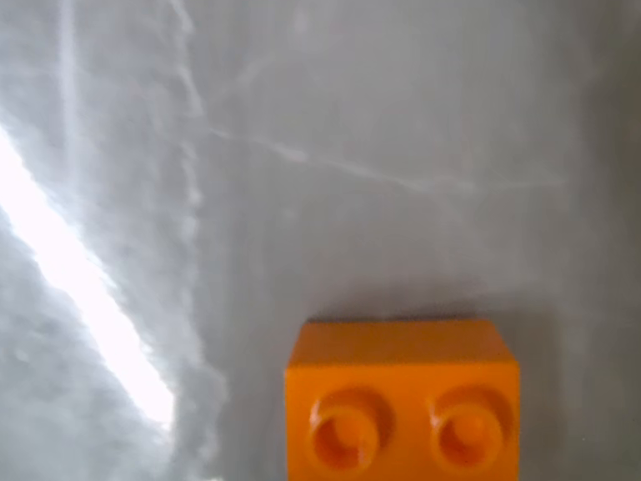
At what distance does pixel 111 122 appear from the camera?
89 millimetres

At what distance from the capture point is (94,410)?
100 millimetres

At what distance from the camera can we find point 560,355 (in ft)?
0.320

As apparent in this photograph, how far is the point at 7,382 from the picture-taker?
0.323 ft

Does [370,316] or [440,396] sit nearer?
[440,396]

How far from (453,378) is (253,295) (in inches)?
1.41

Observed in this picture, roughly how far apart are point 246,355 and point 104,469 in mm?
31

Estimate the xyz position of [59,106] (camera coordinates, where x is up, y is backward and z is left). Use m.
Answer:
(0.019, -0.088, 0.039)

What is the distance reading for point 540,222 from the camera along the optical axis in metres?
0.092

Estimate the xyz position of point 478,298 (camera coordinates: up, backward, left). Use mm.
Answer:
(-9, -95, -27)

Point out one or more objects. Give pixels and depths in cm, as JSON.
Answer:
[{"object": "orange brick", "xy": [402, 408], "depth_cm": 7.6}]

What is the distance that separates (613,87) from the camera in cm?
8.7

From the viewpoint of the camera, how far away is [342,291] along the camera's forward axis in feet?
0.312

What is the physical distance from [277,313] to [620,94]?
0.066 meters

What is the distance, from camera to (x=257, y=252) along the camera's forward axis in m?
0.094
